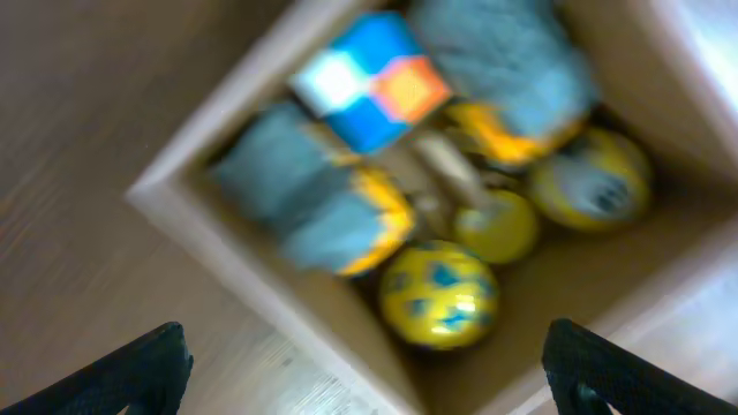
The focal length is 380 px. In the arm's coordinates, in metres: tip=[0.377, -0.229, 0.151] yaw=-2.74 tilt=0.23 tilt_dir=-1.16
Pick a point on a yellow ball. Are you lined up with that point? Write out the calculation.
Yellow ball: pixel (439, 294)
Spot straight below the gripper: (369, 237)
Offset right in the image ≈ 0.037 m
Offset up in the image ≈ -0.035 m
Image right, in the arm's axes = (cos(yaw), sin(yaw)) = (cos(-2.74), sin(-2.74)) = (-0.920, -0.391)
Image up, in the arm's axes = (-sin(yaw), cos(yaw)) = (0.391, -0.920)
Move = offset right × image right + offset up × image up = 0.037 × (-0.920, -0.391) + (-0.035) × (0.391, -0.920) = (-0.048, 0.018) m
New position = tip + move = (0.377, -0.229) + (-0.048, 0.018) = (0.329, -0.211) m
Distance to move = √((-0.048)² + 0.018²) = 0.051 m
Lined up (within 0.02 m)? 0.051 ≥ 0.02, so no
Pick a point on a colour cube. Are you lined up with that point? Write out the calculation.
Colour cube: pixel (370, 85)
Spot straight below the gripper: (369, 237)
Offset right in the image ≈ 0.000 m
Offset up in the image ≈ 0.071 m
Image right, in the arm's axes = (cos(yaw), sin(yaw)) = (cos(-2.74), sin(-2.74)) = (-0.920, -0.391)
Image up, in the arm's axes = (-sin(yaw), cos(yaw)) = (0.391, -0.920)
Move = offset right × image right + offset up × image up = 0.000 × (-0.920, -0.391) + 0.071 × (0.391, -0.920) = (0.028, -0.065) m
New position = tip + move = (0.377, -0.229) + (0.028, -0.065) = (0.405, -0.294) m
Distance to move = √(0.028² + (-0.065)²) = 0.071 m
Lined up (within 0.02 m)? 0.071 ≥ 0.02, so no
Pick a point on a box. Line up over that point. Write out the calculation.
Box: pixel (618, 280)
Spot straight below the gripper: (369, 237)
Offset right in the image ≈ 0.122 m
Offset up in the image ≈ -0.022 m
Image right, in the arm's axes = (cos(yaw), sin(yaw)) = (cos(-2.74), sin(-2.74)) = (-0.920, -0.391)
Image up, in the arm's axes = (-sin(yaw), cos(yaw)) = (0.391, -0.920)
Move = offset right × image right + offset up × image up = 0.122 × (-0.920, -0.391) + (-0.022) × (0.391, -0.920) = (-0.121, -0.027) m
New position = tip + move = (0.377, -0.229) + (-0.121, -0.027) = (0.256, -0.256) m
Distance to move = √((-0.121)² + (-0.027)²) = 0.124 m
Lined up before the move (within 0.02 m)? 0.124 ≥ 0.02, so no
